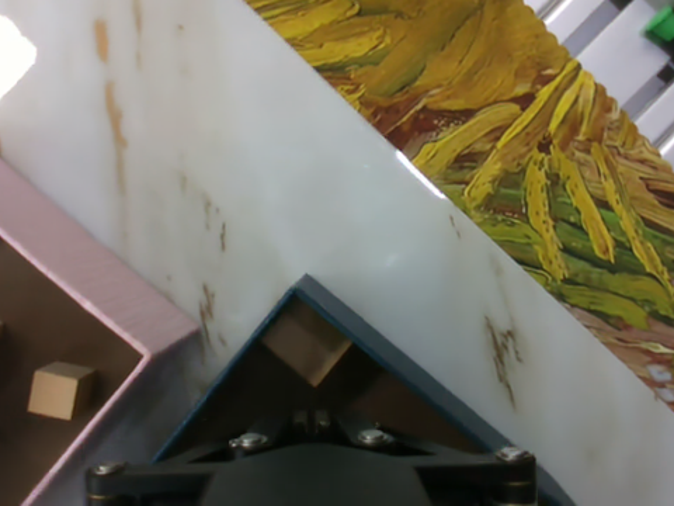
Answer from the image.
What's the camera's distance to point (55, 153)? 295 mm
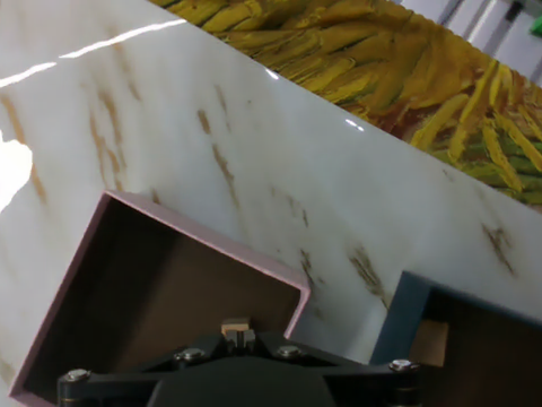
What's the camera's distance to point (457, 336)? 381 mm
